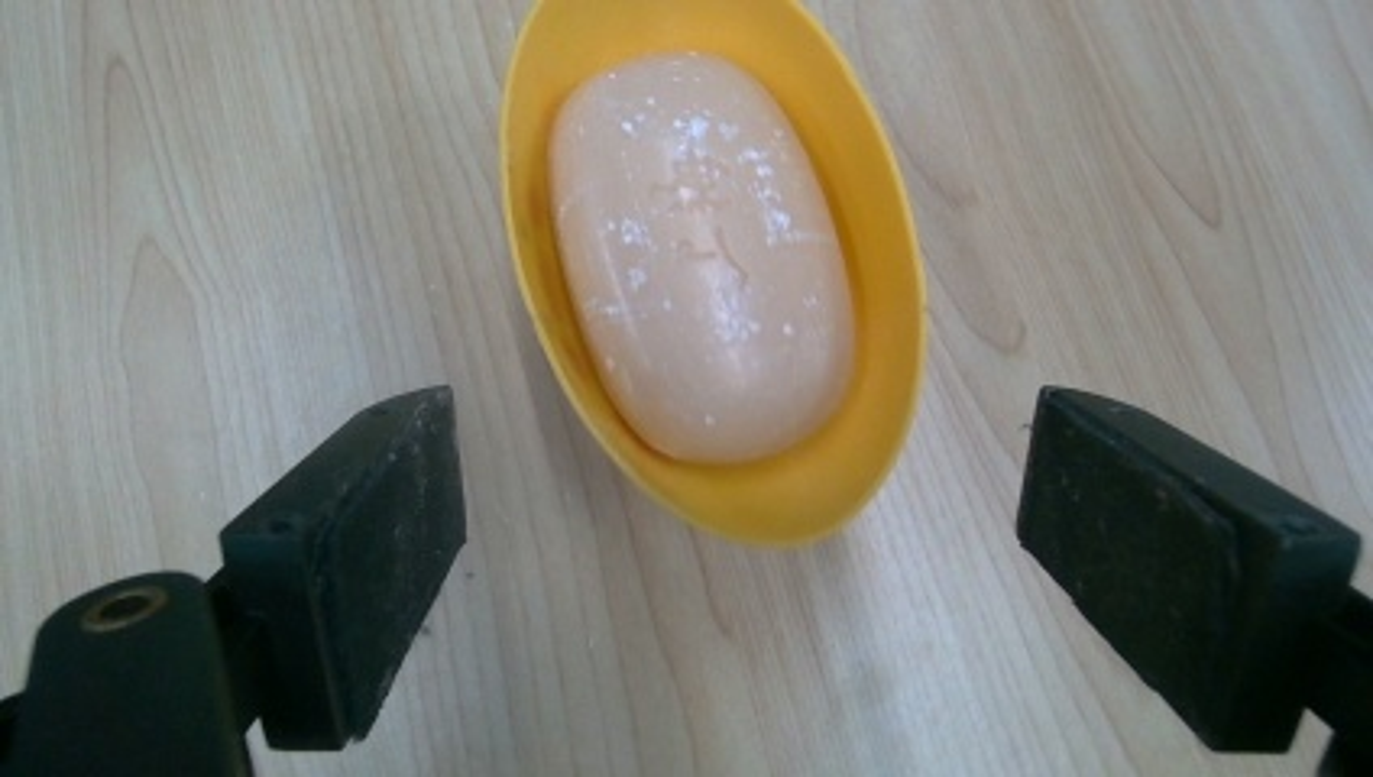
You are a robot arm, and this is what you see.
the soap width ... 55 millimeters
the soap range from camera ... 137 millimeters
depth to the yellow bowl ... 135 millimeters
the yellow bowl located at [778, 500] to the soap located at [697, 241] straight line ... 52 millimeters
